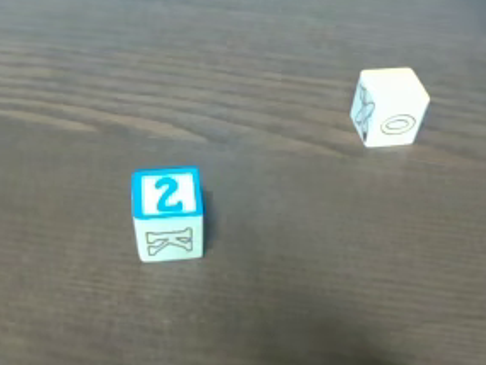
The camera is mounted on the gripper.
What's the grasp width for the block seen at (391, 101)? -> Something like 4.0 cm.
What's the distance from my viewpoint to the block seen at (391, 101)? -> It's about 29.0 cm away.
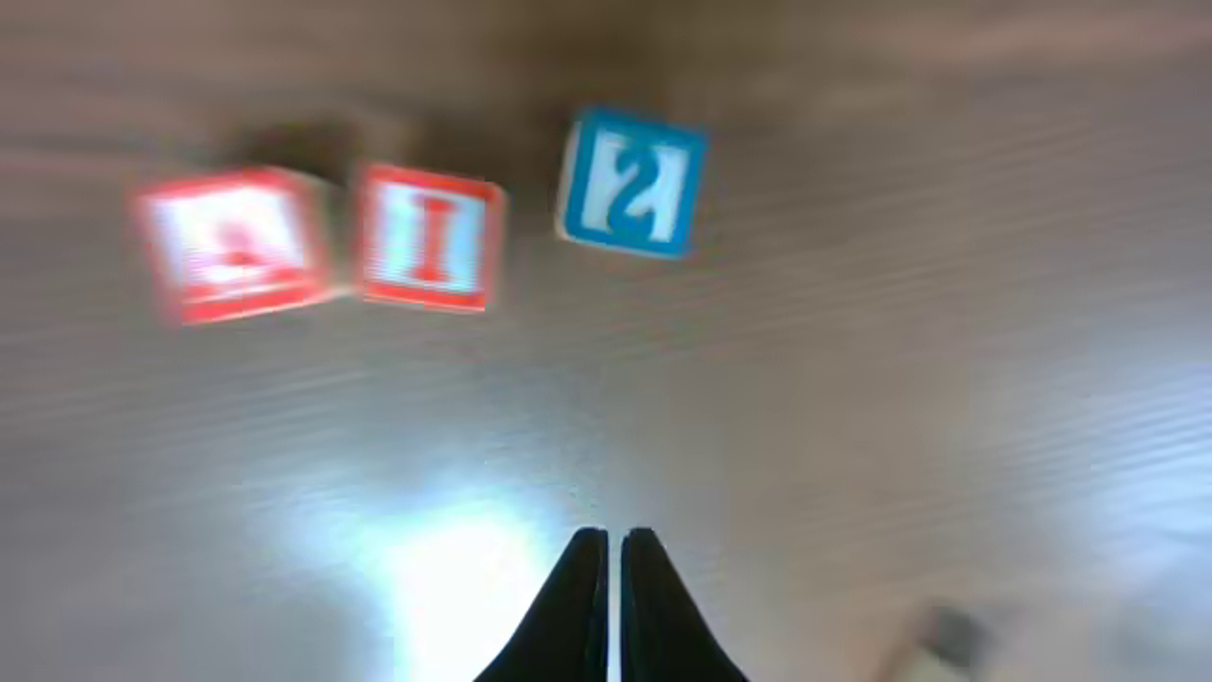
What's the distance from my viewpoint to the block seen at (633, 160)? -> It's about 13.9 cm away.
